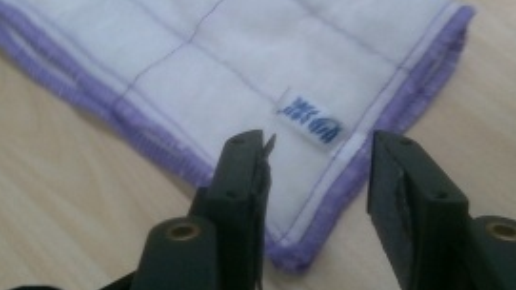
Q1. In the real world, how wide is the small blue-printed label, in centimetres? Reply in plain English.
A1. Around 1.3 centimeters across.

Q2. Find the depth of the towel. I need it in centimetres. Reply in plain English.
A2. The towel sits about 19.2 centimeters away.

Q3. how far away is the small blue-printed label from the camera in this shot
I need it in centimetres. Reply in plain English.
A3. The small blue-printed label sits about 16.4 centimeters away.

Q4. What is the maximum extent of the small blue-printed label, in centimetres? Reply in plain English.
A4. Best guess, 2.9 centimeters.

